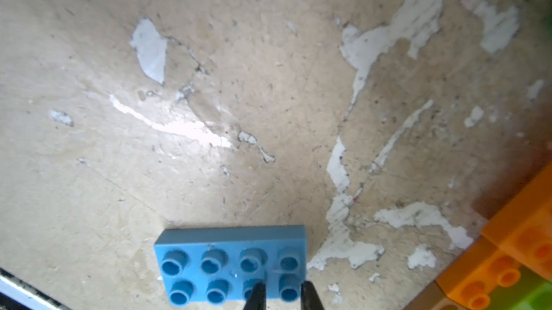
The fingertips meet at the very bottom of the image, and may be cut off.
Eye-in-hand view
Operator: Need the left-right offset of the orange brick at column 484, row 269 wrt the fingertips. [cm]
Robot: right by 9.0 cm
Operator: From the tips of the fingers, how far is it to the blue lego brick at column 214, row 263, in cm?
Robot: 3.2 cm
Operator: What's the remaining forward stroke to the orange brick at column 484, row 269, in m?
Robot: 0.009 m
